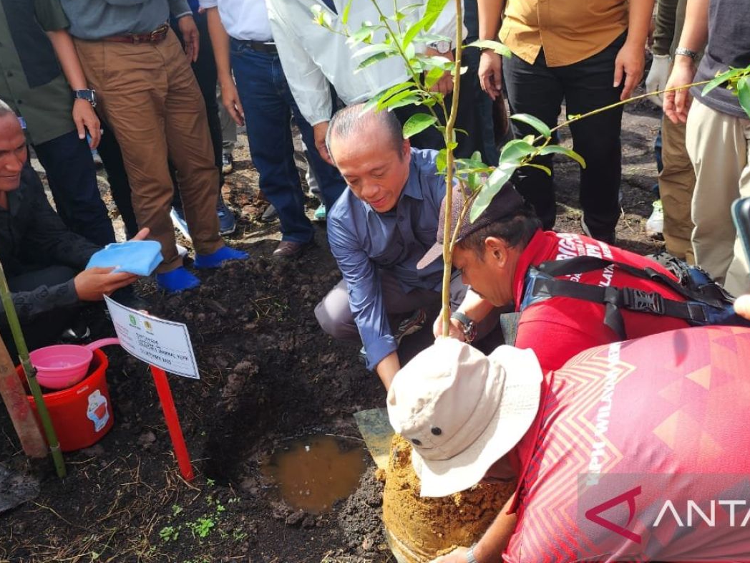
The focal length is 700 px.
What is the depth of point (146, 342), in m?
2.191
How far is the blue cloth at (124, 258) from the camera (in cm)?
269.7
